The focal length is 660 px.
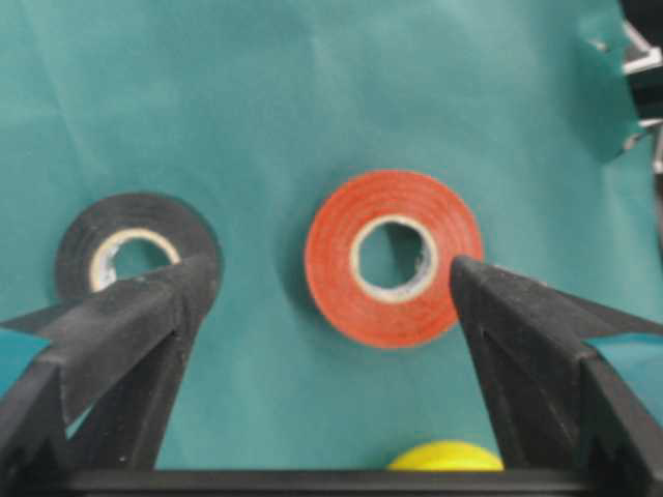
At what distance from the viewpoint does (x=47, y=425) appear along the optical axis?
0.090 metres

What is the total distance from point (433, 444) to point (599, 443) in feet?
0.729

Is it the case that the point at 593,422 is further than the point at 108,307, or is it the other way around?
the point at 108,307

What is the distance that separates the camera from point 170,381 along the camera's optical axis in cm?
13.9

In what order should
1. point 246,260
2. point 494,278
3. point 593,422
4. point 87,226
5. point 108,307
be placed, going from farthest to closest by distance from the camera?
point 246,260, point 87,226, point 494,278, point 108,307, point 593,422

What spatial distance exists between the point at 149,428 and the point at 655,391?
90 millimetres

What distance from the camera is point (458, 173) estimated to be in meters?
0.292

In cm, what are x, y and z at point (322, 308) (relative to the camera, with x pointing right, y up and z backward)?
(0.1, -2.7, -27.9)

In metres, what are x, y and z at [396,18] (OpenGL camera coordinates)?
(0.033, 0.097, -0.285)

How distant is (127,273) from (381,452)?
14.2 centimetres

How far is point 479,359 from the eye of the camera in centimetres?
14.4

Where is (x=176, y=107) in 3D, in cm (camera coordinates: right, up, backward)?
(-6.3, 5.9, -28.6)

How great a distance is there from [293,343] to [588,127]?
16.2 cm

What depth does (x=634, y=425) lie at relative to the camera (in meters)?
0.088

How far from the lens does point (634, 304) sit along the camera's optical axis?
0.300m

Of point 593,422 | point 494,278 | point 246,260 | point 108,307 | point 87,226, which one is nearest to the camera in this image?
point 593,422

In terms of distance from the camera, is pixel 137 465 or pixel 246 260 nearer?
pixel 137 465

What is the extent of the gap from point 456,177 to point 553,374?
0.195 metres

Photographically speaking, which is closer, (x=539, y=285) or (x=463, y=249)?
(x=539, y=285)

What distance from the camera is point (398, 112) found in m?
0.289

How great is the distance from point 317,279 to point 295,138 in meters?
0.063

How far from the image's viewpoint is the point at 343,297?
27.9 centimetres

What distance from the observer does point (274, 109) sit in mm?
288
